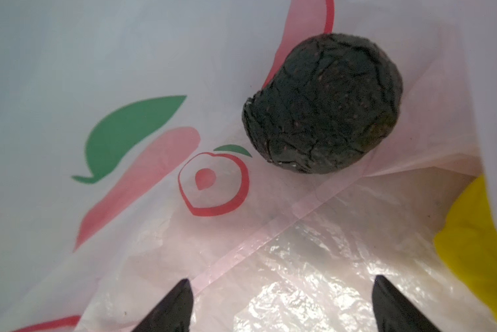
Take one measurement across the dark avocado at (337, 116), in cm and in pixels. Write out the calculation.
Real size ≈ 5.3 cm
Edge pixels: (281, 66), (372, 148)
Size in pixels = √((372 - 281)² + (148 - 66)²) = 122 px
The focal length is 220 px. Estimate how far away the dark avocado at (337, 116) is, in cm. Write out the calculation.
Depth = focal length · real size / size in pixels = 220 · 5.3 / 122 = 9.6 cm
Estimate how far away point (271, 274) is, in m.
0.148
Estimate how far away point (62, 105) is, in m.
0.209
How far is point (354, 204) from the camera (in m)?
0.136
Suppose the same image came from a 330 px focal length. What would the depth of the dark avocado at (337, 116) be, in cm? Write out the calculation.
Depth = focal length · real size / size in pixels = 330 · 5.3 / 122 = 14.3 cm
